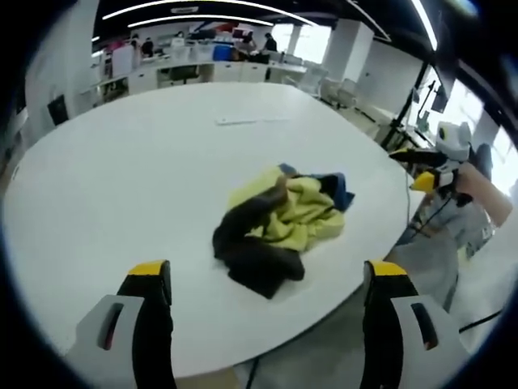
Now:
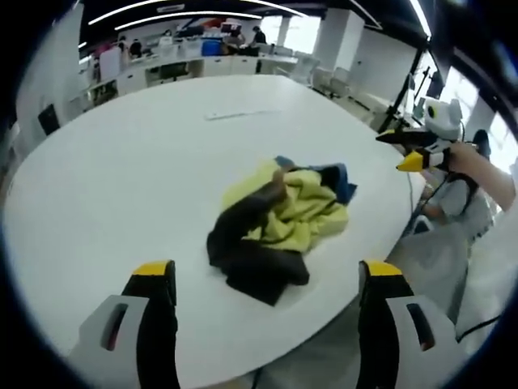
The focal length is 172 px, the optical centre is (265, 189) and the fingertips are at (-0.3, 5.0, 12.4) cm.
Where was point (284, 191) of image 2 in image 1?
[286, 195]
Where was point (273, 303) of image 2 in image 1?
[271, 296]
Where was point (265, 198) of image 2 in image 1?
[268, 200]
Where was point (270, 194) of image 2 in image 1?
[273, 197]
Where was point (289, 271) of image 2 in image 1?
[287, 265]
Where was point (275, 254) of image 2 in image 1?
[275, 251]
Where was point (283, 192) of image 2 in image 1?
[285, 196]
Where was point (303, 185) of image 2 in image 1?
[303, 190]
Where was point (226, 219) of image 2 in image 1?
[232, 216]
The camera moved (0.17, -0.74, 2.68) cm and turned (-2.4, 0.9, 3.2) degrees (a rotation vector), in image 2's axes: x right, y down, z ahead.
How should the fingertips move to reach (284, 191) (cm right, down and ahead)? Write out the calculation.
Match in image 1: (286, 195)
Lens distortion: small
Corrected for the turn = (286, 195) rotated by (2.4, -0.9, -3.2) degrees = (283, 187)
Disparity in y = 187 - 191 = -4 px, too small to triangulate
Depth ≈ 25.7 cm
Right of the camera = (x - centre x) * depth / focal length = (284 - 265) * 25.7 / 172 = 2.8 cm
Down from the camera = (y - centre y) * depth / focal length = (191 - 189) * 25.7 / 172 = 0.3 cm
Offset = (right, down, depth) - fingertips = (2.8, 0.3, 25.7) - (-0.3, 5.0, 12.4) = (3.1, -4.7, 13.3) cm
Is that point where the fingertips would close? no
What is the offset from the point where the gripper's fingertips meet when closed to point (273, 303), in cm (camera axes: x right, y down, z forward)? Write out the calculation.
Match in image 1: (271, 296)
Lens distortion: too large to triangulate
Depth ≈ 19.8 cm
Right of the camera ≈ 1.1 cm
Down from the camera ≈ 15.5 cm
Offset = (right, down, depth) - fingertips = (1.1, 15.5, 19.8) - (-0.3, 5.0, 12.4) = (1.4, 10.5, 7.4) cm
Is that point where the fingertips would close? no
